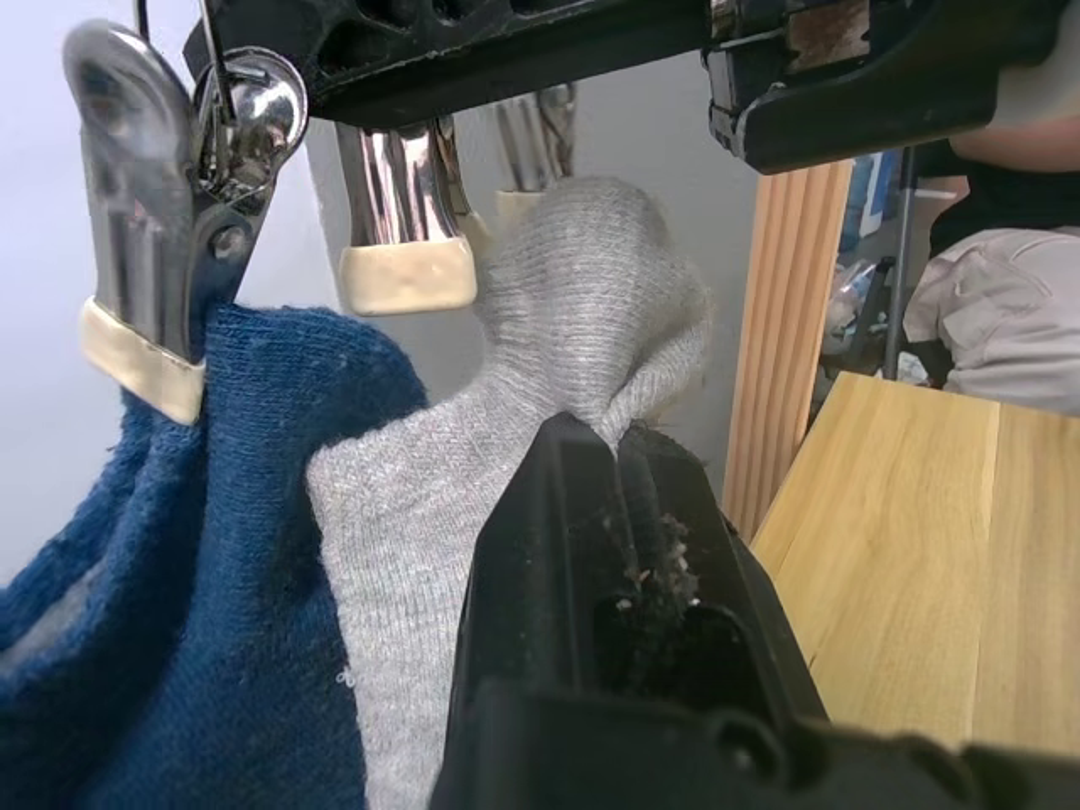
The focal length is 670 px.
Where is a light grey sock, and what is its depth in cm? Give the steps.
Location: (557, 340)
Opposite edges: (350, 661), (647, 197)
Size in the image = √((647 - 350)² + (661 - 197)²) = 551 px
Physical size ≈ 8.2 cm
Distance from the camera = focal length · physical size / size in the image = 670 · 8.2 / 551 = 10.0 cm
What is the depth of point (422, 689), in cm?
9.2
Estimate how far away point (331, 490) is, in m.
0.100
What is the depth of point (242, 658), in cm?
10.3
